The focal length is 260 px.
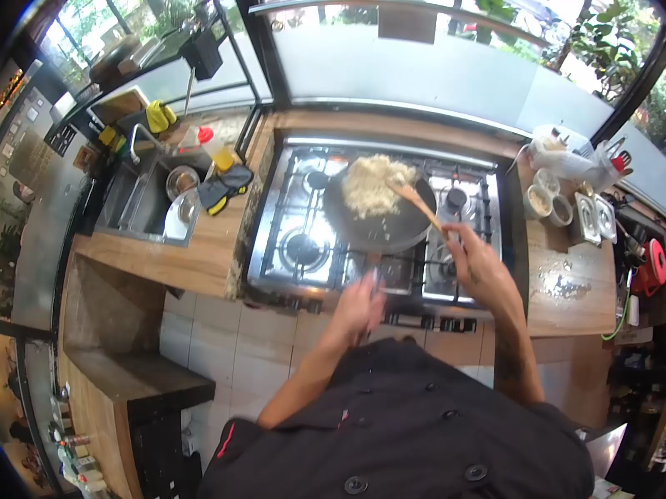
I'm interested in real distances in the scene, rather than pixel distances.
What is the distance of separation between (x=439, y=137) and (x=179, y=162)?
1077mm

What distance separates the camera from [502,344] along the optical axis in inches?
12.35

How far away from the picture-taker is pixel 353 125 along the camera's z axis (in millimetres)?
848

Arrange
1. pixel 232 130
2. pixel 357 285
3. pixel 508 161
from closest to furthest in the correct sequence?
1. pixel 357 285
2. pixel 508 161
3. pixel 232 130

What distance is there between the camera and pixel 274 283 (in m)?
0.801

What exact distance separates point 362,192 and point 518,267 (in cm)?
55.6

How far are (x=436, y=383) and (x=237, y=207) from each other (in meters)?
0.725

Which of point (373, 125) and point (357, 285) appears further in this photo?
point (373, 125)

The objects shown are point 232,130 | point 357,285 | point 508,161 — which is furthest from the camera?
point 232,130

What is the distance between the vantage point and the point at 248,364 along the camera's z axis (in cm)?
150.6

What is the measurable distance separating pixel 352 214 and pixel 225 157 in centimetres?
49.0

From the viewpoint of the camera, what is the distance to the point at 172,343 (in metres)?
1.596

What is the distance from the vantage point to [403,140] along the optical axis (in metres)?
0.825

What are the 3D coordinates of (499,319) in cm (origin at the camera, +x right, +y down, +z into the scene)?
(23.8, 10.1, 30.2)

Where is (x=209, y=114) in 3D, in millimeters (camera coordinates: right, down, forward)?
(-525, -567, 877)

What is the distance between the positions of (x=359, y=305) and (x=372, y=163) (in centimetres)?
40.1

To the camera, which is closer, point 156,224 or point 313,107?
point 313,107

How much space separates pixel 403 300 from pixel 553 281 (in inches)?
20.48

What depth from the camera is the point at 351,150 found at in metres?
0.860

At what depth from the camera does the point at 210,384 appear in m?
1.420

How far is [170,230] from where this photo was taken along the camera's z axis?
0.947m

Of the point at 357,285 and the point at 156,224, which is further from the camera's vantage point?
the point at 156,224

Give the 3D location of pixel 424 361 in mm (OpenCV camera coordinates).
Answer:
(163, 201, 406)
